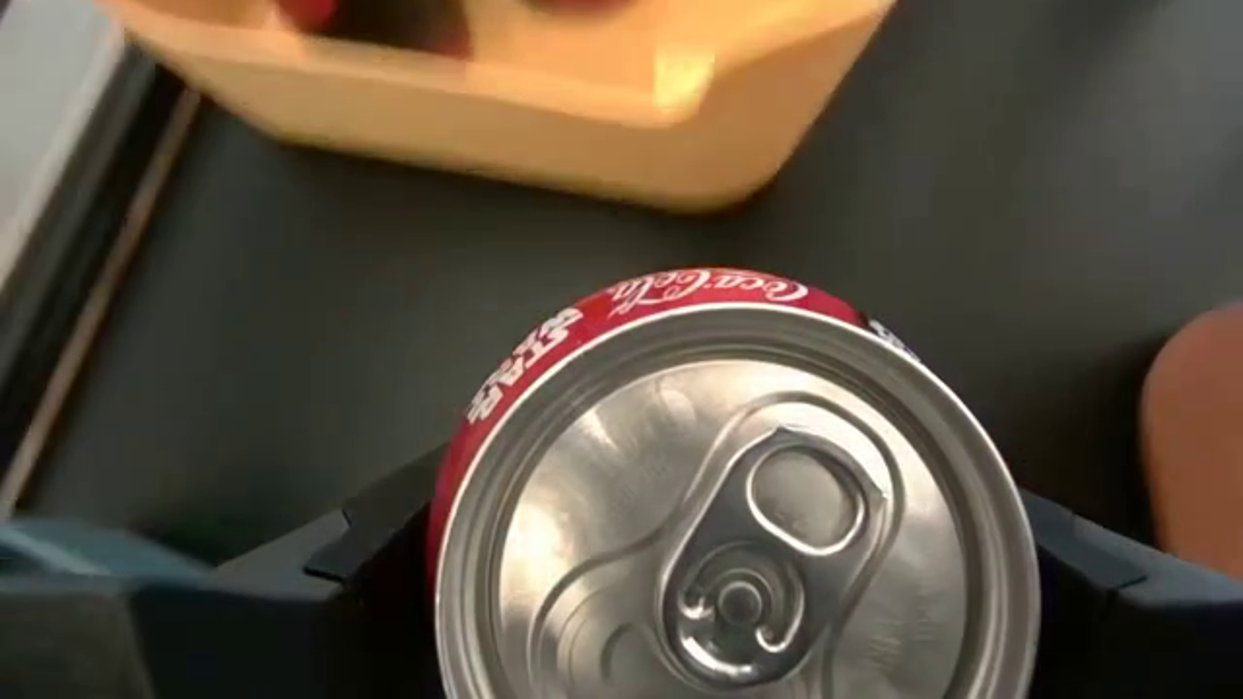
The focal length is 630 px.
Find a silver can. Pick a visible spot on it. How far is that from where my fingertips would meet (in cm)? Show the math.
Where the fingertips would meet: at (686, 465), depth ≈ 11.0 cm
Silver can: at (727, 527), depth ≈ 6.5 cm
Forward = object depth − fingertip depth = 6.5 − 11.0 = -4.5 cm
Right of the fingertips ≈ 0.0 cm
Down from the fingertips ≈ -0.1 cm
Straight-line distance = √(forward² + right² + down²) = √((-4.5)² + 0.0² + (-0.1)²) = 4.5 cm
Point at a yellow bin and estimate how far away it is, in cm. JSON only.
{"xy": [645, 103], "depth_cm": 17.7}
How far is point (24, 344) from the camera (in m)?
0.241
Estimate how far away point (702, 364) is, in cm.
6.8
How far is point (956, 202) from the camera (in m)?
0.260
